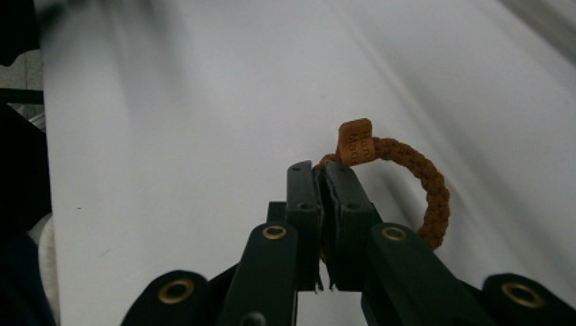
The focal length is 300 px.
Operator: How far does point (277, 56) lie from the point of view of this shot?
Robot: Close to 17.4cm.
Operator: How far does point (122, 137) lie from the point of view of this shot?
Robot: Close to 18.4cm.
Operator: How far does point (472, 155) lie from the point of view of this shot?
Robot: Close to 12.7cm.
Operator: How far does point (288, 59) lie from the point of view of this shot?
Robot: Close to 17.1cm.
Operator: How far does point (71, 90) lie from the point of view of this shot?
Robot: Close to 21.2cm.
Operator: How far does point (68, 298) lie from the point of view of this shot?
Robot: Close to 15.5cm.
